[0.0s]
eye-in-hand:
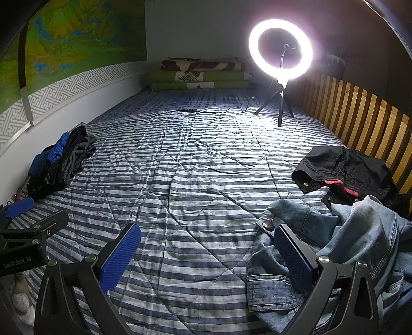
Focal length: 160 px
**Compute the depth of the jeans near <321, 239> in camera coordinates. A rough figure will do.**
184 mm.

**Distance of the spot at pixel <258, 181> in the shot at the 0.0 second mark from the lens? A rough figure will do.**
338 mm.

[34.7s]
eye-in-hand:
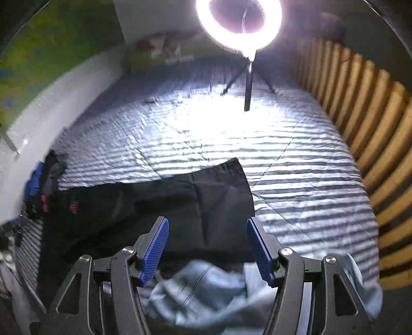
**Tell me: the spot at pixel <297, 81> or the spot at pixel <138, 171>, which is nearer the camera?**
The spot at pixel <138, 171>.

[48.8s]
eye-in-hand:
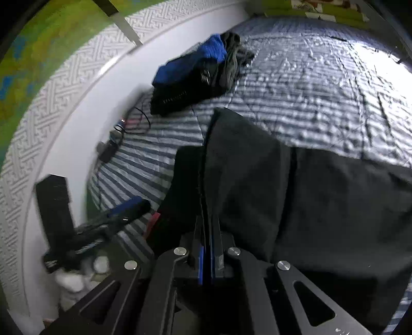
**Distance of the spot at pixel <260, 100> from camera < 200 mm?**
No.

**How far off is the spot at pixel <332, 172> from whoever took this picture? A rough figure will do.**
139 mm.

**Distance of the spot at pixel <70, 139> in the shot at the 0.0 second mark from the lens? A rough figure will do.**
376 mm.

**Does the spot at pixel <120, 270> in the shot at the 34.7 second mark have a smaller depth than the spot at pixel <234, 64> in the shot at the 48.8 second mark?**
Yes.

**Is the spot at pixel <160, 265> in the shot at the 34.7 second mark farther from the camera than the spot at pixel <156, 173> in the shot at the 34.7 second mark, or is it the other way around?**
The spot at pixel <156, 173> in the shot at the 34.7 second mark.

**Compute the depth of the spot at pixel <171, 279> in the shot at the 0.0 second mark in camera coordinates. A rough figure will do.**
193 mm.

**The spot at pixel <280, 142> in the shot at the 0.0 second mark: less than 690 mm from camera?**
Yes.

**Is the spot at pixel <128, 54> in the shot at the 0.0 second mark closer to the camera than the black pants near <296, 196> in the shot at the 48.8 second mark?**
No.

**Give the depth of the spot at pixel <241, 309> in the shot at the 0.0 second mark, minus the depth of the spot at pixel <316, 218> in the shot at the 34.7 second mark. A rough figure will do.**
-77 mm.

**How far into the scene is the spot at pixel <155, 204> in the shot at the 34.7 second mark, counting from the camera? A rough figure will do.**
299 mm.

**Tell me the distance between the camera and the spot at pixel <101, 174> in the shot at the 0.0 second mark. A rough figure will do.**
384 mm.

